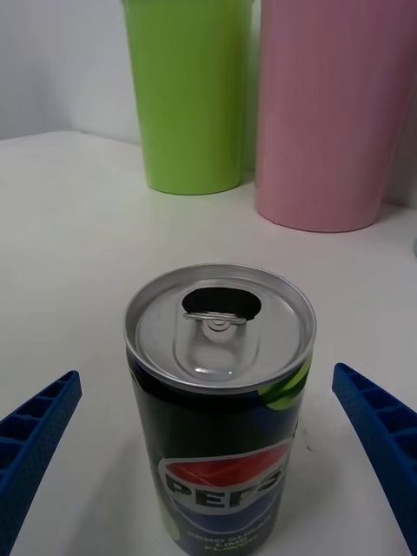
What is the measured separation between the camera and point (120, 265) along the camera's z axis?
0.317 m

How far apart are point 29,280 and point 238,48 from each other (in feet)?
1.142

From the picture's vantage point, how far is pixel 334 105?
0.300m

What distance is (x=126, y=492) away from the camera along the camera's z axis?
0.151 meters

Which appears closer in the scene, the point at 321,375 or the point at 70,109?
the point at 321,375

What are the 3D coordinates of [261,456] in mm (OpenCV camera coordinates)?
(15, 47, 91)

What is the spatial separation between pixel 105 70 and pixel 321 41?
22.48 inches

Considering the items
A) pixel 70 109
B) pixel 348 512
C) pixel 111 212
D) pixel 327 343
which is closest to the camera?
pixel 348 512

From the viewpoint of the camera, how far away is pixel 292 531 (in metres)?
0.137

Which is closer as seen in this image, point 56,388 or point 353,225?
point 56,388

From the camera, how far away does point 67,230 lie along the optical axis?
383 mm

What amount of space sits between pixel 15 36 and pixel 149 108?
29.01 inches

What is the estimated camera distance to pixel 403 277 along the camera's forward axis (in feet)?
0.962

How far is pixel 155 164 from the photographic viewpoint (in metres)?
0.468

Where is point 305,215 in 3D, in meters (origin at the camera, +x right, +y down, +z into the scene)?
(0.107, -0.069, 0.363)

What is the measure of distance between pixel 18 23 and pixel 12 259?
846mm

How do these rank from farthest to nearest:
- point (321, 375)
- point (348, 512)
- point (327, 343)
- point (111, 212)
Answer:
point (111, 212) → point (327, 343) → point (321, 375) → point (348, 512)

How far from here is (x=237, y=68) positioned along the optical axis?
40.8 cm

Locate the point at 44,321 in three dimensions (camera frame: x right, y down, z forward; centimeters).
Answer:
(-11.9, 3.0, 25.2)

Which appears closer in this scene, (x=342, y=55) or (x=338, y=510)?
(x=338, y=510)

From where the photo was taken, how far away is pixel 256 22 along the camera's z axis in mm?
415

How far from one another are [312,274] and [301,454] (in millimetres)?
168

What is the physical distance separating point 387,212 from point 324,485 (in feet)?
1.171
